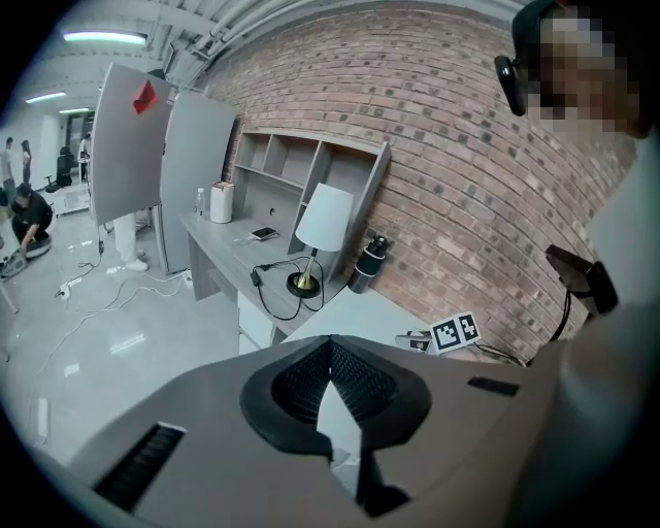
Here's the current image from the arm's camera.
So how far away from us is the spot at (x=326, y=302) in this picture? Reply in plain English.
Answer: From the lens, the spot at (x=326, y=302) is about 0.571 m away.
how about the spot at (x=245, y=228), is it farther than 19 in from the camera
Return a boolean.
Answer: True
